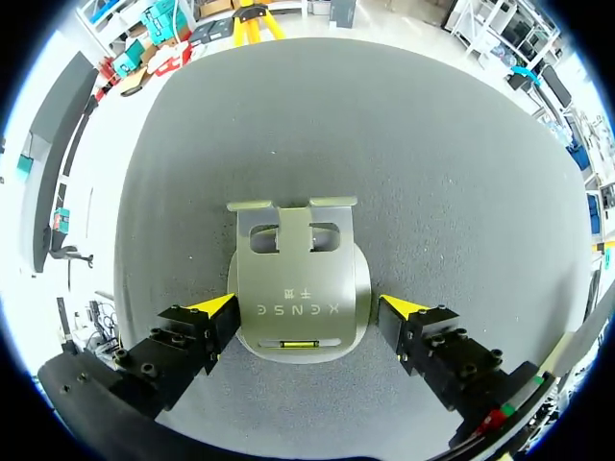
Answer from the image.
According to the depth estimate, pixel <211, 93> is 134 millimeters from the camera.
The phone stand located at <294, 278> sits 94 millimeters from the camera.
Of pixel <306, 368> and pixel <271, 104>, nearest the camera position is pixel <306, 368>.
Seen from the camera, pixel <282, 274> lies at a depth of 95 millimeters.
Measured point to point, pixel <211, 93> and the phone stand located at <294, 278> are 164 millimeters apart.
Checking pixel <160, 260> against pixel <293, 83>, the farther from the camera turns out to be pixel <293, 83>.
